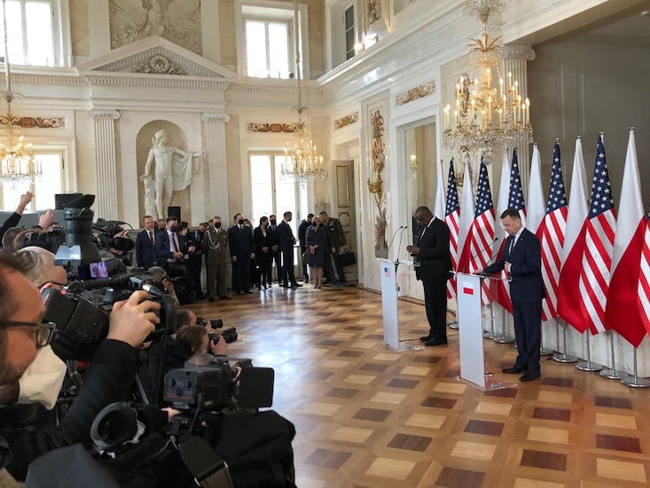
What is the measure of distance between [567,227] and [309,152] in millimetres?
6973

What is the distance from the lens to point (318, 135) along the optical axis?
13.7m

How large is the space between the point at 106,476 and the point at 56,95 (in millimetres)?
12381

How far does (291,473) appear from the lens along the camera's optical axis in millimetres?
1299

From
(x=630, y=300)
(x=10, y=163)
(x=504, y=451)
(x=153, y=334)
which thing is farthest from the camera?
(x=10, y=163)

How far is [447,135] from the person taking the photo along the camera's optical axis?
22.7 ft

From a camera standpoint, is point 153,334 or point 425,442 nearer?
point 153,334

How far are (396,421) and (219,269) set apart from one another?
7.59 metres

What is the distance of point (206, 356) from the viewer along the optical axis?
177 centimetres

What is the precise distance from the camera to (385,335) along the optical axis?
697 centimetres

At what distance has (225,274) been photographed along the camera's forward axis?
11.7m

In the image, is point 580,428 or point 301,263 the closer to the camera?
point 580,428

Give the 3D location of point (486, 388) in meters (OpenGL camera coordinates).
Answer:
(1.42, -1.27, -5.15)

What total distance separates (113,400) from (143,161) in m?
11.9

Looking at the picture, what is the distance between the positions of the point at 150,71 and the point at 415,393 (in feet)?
32.0

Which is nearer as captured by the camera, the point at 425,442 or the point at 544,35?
the point at 425,442

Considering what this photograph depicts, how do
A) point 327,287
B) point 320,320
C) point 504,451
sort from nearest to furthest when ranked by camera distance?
point 504,451, point 320,320, point 327,287

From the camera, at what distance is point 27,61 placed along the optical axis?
38.8 feet

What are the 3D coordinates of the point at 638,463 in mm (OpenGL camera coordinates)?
(1922, -1344, -3570)

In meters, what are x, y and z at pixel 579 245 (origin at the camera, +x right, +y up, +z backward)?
(2.50, -0.01, -5.74)

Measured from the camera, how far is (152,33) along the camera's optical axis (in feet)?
40.9

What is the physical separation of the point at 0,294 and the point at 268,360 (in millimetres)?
5563

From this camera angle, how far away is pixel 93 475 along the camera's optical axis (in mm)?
944
